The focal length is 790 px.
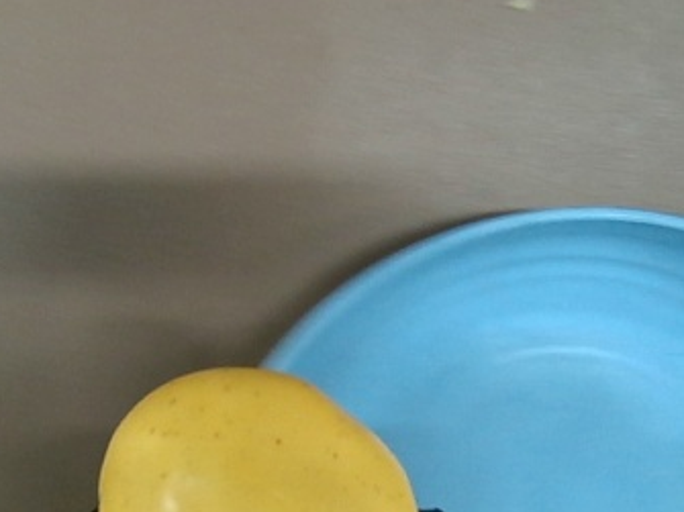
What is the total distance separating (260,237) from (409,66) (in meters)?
0.062

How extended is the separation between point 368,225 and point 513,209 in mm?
40

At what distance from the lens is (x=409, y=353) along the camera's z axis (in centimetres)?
21.4

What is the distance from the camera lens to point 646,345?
0.701ft

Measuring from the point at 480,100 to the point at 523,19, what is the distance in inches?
0.95

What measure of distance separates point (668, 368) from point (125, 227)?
15.4 cm

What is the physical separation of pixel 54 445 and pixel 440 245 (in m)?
0.126

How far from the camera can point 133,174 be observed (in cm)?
21.8

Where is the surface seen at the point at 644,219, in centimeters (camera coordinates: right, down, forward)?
(7.5, -0.9, 19.9)

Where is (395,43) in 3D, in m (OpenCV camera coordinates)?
(0.014, -0.057, 0.212)

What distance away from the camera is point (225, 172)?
0.217 m

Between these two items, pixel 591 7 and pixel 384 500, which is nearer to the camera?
pixel 384 500

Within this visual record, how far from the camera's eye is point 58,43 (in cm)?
21.5

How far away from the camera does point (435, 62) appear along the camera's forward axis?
0.697ft

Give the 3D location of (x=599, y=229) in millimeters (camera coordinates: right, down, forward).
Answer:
(66, -7, 204)

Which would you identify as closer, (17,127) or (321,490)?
(321,490)

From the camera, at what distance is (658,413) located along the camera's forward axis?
216mm

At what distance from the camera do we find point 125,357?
0.733ft

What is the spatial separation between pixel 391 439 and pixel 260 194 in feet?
0.251

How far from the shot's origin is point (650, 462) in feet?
0.712
